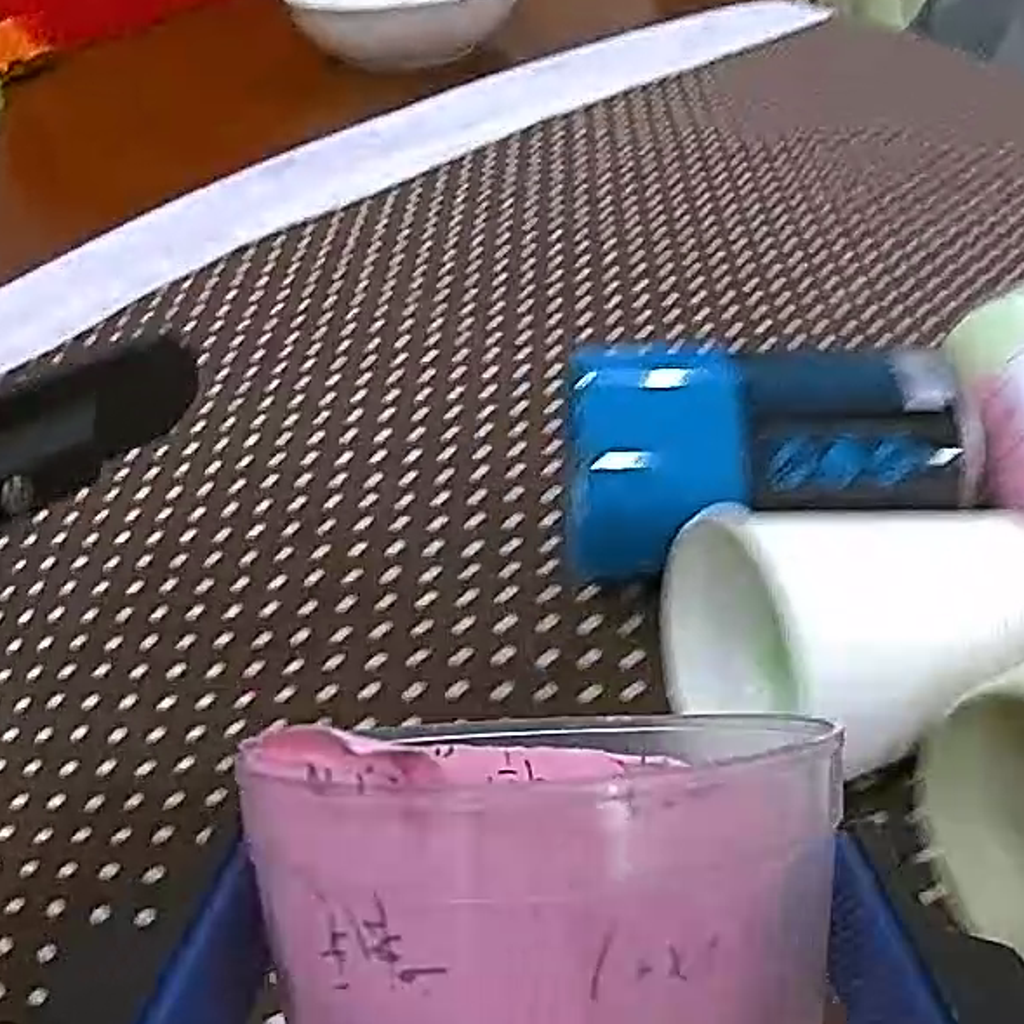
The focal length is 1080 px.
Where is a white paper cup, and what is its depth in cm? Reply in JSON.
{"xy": [854, 619], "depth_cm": 21.8}
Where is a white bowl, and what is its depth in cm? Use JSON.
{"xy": [419, 7], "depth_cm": 60.0}
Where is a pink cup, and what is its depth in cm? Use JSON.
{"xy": [555, 948], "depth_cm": 8.4}
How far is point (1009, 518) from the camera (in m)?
0.258
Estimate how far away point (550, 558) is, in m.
0.318
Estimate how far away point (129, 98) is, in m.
0.659
